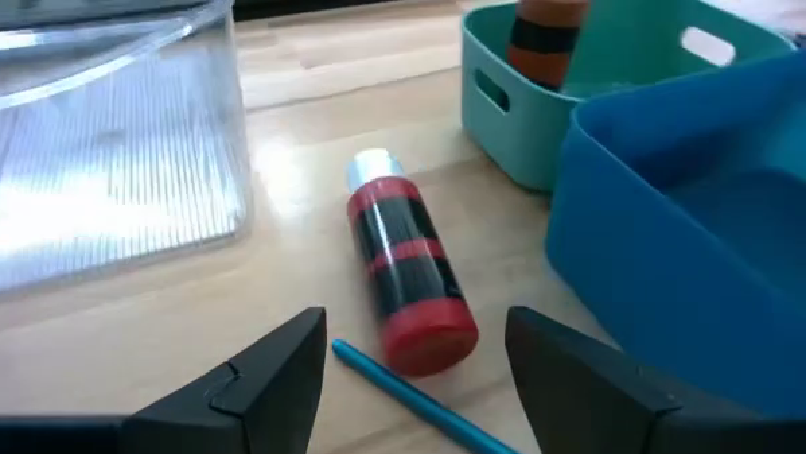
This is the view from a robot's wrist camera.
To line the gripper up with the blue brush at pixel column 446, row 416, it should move 0.5 in right and 1.9 in down.
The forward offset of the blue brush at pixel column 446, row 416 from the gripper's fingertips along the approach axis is 0.8 in.
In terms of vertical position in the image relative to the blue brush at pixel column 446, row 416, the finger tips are further up.
